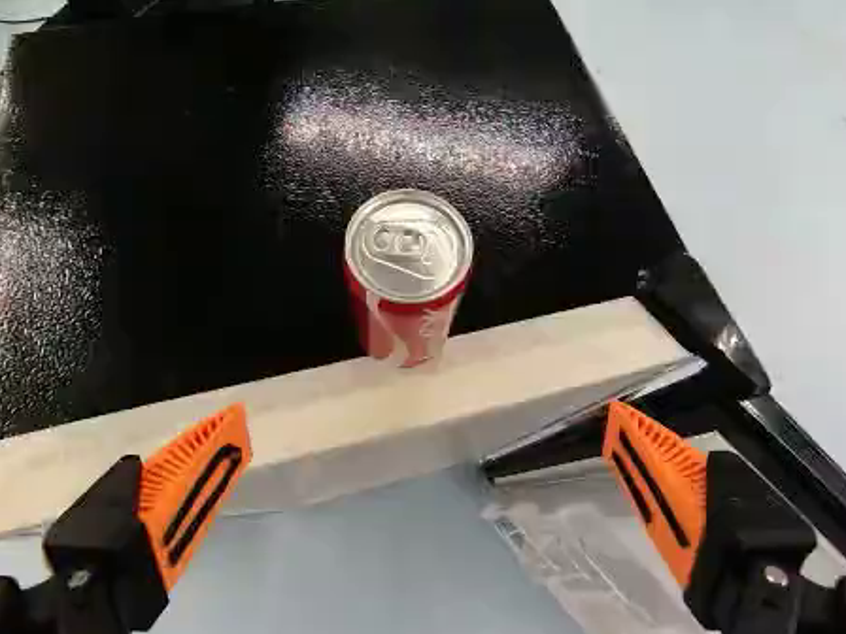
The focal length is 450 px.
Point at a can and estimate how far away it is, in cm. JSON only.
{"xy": [406, 238], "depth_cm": 19.3}
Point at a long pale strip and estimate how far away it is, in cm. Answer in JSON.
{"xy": [338, 429], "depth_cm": 26.5}
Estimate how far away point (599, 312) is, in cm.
30.2
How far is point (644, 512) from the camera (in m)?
0.149
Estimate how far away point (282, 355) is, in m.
0.282
